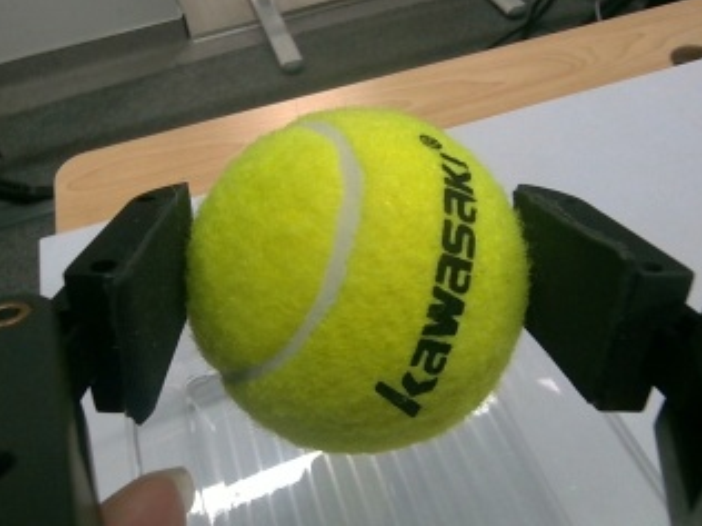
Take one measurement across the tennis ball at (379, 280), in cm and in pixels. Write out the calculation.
Actual size: about 6.8 cm
Edges: (187, 280), (527, 280)
Size in the image = 527 - 187 = 340 px
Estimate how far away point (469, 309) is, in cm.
8.5
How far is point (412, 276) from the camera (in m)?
0.081
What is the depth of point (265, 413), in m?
0.094
